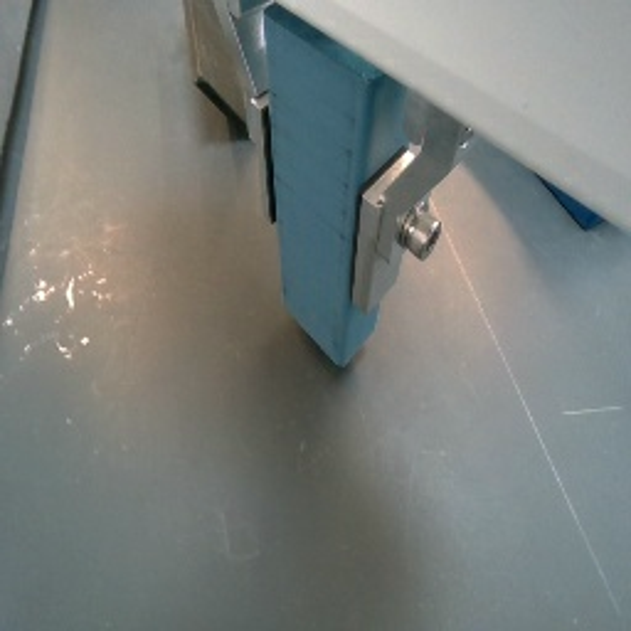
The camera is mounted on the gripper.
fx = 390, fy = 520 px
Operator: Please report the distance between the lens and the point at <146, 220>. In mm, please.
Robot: About 223 mm
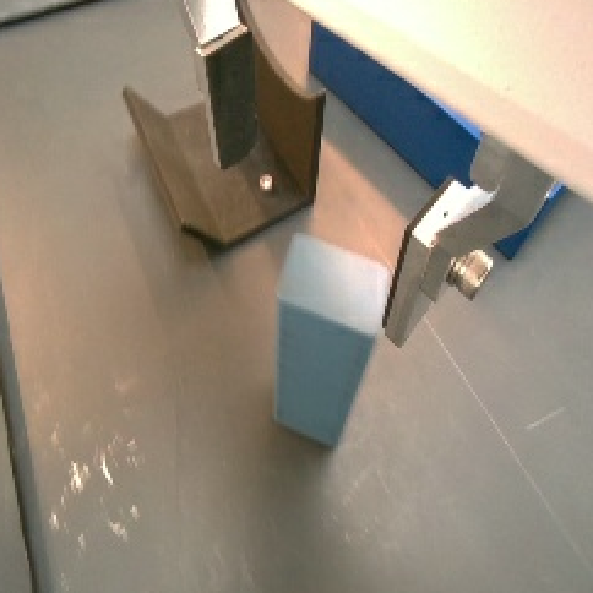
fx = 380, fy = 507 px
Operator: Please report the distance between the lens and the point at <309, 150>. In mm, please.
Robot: About 268 mm
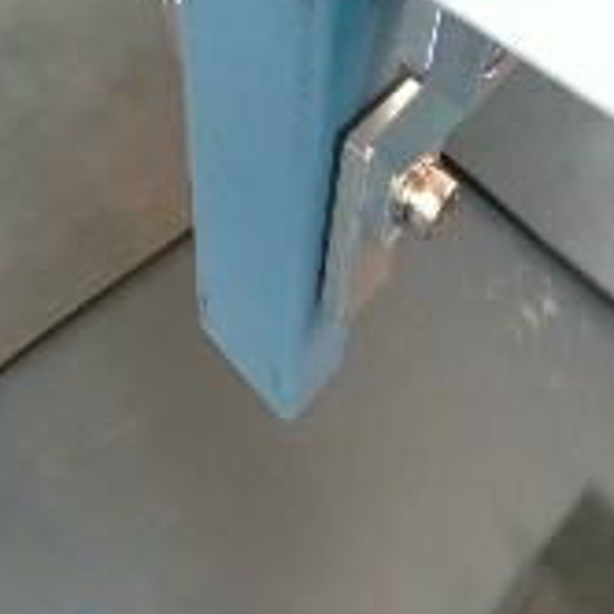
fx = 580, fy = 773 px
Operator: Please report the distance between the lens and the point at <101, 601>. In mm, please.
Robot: About 270 mm
